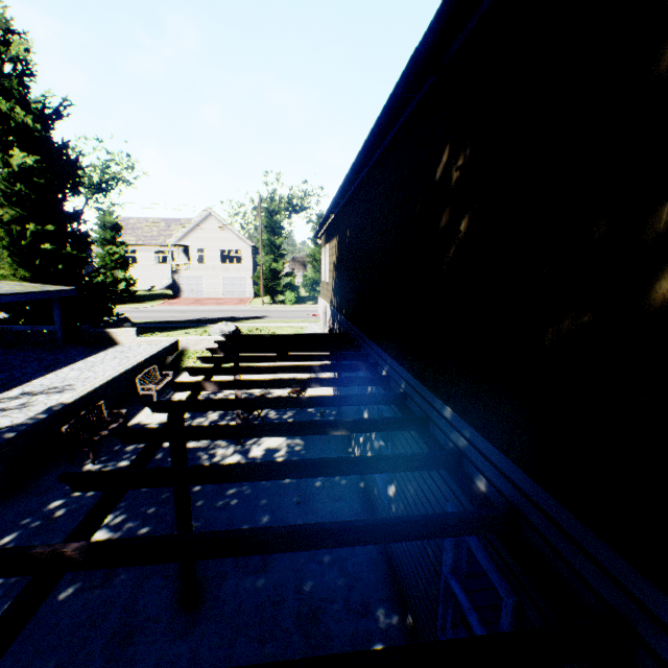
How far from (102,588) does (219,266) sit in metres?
41.8

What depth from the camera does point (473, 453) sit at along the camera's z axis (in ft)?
9.77

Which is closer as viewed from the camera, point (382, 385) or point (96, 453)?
point (382, 385)

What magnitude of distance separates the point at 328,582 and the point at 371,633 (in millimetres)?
959

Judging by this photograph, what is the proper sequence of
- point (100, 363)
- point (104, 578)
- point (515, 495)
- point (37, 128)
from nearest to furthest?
point (515, 495)
point (104, 578)
point (100, 363)
point (37, 128)

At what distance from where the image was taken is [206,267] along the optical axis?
43.2 m

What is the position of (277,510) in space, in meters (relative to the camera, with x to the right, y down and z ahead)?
(-1.18, 3.67, 6.92)

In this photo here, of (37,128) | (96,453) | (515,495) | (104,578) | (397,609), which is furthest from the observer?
(37,128)

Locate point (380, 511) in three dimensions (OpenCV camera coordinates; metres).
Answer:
(0.87, 3.34, 6.26)

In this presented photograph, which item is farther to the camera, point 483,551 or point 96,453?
point 96,453

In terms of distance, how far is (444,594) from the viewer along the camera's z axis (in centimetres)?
354

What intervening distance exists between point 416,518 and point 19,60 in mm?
23440

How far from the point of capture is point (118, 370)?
39.6ft

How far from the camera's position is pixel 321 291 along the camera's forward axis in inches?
716

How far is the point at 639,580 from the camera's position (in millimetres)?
1551

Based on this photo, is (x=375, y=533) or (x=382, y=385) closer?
(x=375, y=533)

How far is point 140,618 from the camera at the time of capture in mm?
4750

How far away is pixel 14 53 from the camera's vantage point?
47.1ft

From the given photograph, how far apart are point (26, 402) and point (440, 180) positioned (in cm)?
1259

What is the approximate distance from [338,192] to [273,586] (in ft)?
26.5

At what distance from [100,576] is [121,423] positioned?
5.26m

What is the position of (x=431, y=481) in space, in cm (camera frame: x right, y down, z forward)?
(114, 172, 390)

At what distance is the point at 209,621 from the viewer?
471 centimetres
